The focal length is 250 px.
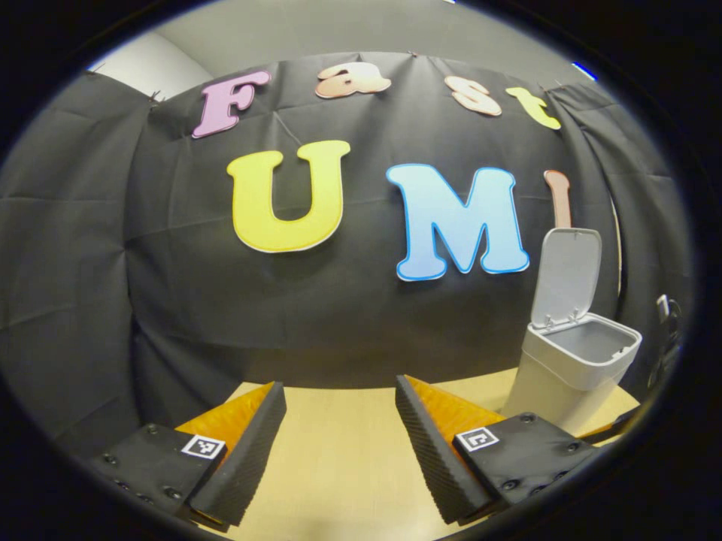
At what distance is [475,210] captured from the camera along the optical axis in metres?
0.558

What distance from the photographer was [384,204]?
1.852ft

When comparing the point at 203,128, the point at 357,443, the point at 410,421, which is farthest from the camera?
the point at 203,128

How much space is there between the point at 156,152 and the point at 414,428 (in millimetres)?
1088

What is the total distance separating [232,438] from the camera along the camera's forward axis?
0.065 m

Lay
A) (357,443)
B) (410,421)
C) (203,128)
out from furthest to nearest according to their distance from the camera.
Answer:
1. (203,128)
2. (357,443)
3. (410,421)

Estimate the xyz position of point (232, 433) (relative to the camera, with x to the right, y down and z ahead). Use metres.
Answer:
(-0.052, 0.079, 0.068)

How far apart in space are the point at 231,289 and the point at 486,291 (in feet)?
2.213

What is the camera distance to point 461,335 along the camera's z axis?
0.589 metres

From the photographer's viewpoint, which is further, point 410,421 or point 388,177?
point 388,177

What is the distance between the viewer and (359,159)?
0.559 m

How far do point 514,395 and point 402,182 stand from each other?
595 mm

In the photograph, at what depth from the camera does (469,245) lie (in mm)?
566

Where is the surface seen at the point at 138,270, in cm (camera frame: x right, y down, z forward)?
(-76.2, -0.5, 56.7)

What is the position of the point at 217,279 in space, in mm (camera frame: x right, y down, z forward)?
(-388, 25, 571)

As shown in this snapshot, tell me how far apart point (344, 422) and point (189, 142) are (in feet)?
3.527

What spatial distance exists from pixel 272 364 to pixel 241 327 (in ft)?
0.488

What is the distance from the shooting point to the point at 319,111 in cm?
55.0

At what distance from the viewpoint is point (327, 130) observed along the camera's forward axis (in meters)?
0.553

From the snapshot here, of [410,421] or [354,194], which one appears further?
[354,194]

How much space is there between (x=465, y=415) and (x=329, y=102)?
2.641ft

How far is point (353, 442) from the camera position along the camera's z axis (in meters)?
0.403
